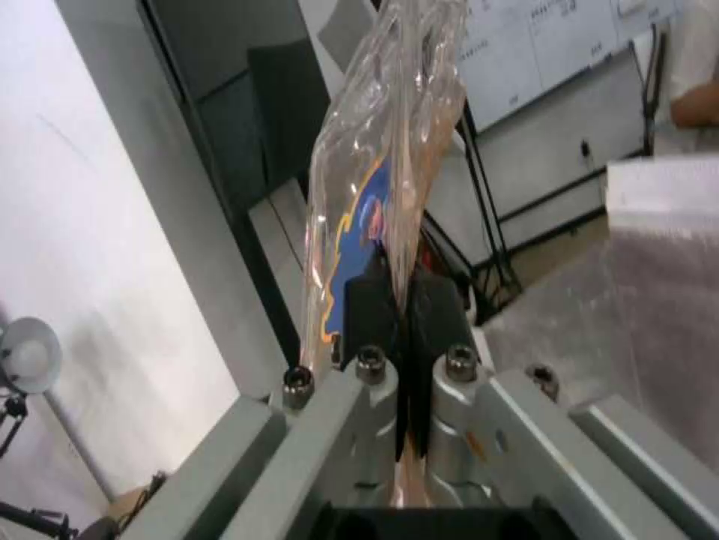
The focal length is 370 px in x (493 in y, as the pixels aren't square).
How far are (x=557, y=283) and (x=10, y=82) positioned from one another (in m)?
1.023

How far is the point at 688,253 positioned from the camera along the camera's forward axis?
0.645 feet

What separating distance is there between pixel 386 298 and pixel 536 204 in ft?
10.551

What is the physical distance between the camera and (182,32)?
74.2 centimetres

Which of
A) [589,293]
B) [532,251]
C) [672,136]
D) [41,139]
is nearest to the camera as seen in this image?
[589,293]

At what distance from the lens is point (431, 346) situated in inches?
3.83

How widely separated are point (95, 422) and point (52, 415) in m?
0.105

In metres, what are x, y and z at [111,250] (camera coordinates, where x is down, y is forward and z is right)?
(-0.036, 0.817, -0.572)

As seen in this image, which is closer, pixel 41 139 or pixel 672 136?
pixel 41 139

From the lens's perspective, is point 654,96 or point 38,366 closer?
point 38,366

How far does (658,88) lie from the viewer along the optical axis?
5.282 feet

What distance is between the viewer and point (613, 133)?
2.794 meters

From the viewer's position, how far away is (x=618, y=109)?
2743 millimetres

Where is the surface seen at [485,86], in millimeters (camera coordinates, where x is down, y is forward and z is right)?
(-1041, 2706, 922)

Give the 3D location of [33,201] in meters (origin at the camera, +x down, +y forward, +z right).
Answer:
(-0.120, 0.808, -0.744)

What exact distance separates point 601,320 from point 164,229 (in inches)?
31.87

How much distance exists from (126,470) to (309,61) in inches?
46.14

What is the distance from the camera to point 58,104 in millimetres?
730

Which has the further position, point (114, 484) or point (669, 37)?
point (669, 37)

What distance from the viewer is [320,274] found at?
0.158 m

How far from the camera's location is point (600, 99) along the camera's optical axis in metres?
2.743

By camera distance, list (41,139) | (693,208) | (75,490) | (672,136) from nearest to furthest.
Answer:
(693,208) → (41,139) → (75,490) → (672,136)

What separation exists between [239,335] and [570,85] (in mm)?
2876
